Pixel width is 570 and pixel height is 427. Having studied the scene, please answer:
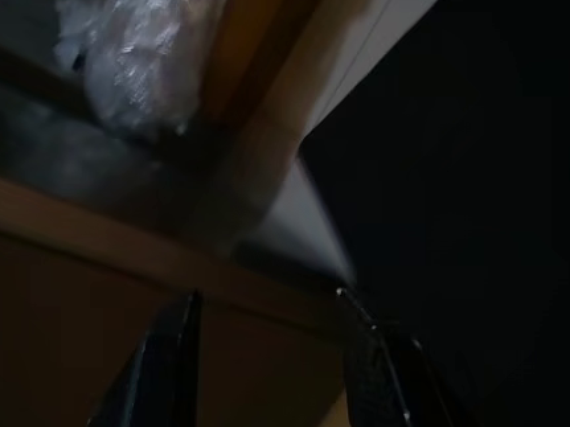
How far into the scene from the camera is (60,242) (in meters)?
0.56

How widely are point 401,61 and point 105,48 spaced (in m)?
0.64

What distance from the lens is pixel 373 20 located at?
1.21 meters

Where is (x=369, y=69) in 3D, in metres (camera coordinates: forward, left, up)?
(1.162, -0.175, 0.302)

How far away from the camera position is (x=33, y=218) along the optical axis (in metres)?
0.54

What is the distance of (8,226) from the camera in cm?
52.1

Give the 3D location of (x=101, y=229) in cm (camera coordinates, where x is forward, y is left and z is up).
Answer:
(58.6, 20.7, -1.7)

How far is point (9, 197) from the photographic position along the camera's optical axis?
52.3cm

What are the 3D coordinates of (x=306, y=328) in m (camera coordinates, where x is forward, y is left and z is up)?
(0.808, -0.032, -0.174)

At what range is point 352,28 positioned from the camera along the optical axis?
124.8 cm

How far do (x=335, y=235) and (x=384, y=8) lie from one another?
51.3 centimetres

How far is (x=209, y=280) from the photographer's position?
0.68 m

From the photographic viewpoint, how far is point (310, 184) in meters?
1.18

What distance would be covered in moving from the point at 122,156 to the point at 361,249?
468 millimetres

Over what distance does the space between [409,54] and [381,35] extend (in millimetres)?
108

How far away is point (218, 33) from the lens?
1.18 m

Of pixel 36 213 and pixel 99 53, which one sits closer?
pixel 36 213

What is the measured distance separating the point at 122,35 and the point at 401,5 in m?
0.60

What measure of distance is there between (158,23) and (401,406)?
3.866 ft
